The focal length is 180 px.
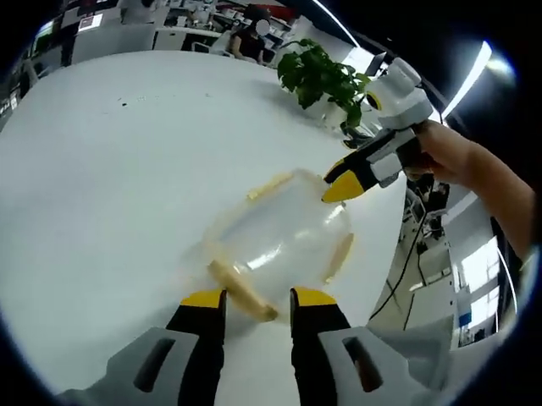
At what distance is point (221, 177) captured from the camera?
254 mm

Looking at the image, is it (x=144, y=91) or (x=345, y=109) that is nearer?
(x=144, y=91)

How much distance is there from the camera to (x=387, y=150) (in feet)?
0.482

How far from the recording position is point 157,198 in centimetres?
19.0

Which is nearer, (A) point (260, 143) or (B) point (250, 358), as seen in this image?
(B) point (250, 358)

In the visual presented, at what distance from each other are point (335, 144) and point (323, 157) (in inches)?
6.59

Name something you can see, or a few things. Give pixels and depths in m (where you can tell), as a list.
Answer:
- seated person [250, 38]
- white table [118, 169]: 0.178 m
- clear plastic container [284, 237]
- potted green plant [322, 79]: 0.435 m

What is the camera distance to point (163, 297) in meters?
0.138

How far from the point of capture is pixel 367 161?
0.163 m

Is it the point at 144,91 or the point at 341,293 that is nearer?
the point at 341,293

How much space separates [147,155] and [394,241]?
2.006ft

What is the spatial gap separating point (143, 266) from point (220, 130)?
26.9 cm

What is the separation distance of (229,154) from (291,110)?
0.392 metres

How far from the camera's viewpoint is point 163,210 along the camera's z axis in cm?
18.7

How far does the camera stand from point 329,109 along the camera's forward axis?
0.544 metres

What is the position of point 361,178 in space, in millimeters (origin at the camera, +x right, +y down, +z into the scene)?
(100, -28, 168)

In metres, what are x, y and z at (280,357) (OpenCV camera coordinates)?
(0.017, 0.174, 0.150)

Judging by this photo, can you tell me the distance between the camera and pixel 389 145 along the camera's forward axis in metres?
0.148
